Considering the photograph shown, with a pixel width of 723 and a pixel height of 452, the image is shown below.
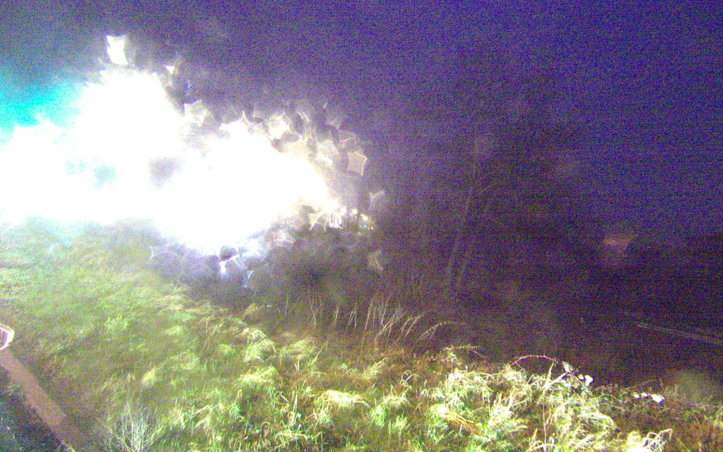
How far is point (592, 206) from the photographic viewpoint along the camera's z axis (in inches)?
833

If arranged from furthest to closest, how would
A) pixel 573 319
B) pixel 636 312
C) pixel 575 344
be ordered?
pixel 636 312, pixel 573 319, pixel 575 344

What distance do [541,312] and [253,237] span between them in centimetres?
2482

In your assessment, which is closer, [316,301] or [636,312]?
[316,301]

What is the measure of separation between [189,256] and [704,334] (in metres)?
35.2

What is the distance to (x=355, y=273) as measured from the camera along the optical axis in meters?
33.1

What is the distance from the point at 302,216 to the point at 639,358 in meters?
25.9

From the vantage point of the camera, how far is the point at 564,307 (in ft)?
122

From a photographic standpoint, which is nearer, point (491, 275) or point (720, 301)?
point (491, 275)

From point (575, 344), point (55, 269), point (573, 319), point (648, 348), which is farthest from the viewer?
point (573, 319)

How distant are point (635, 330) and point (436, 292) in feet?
43.8

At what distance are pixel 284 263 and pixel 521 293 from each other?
1965cm

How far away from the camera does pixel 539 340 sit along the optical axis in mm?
20843

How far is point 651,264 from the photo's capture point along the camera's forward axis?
77557 mm

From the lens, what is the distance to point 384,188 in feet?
261

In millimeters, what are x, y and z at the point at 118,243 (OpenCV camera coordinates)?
(-7801, 231, 11863)

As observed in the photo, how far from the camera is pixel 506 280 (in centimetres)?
3008

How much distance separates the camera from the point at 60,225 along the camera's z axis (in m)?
13.7

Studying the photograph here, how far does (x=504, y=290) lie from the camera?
86.8 ft

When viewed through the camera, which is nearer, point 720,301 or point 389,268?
point 389,268

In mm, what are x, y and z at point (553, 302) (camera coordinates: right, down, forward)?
(21335, 7176, 41703)

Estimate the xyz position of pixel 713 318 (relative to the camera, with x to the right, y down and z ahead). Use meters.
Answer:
(43.94, 9.91, 46.68)

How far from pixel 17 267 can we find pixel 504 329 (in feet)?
69.5
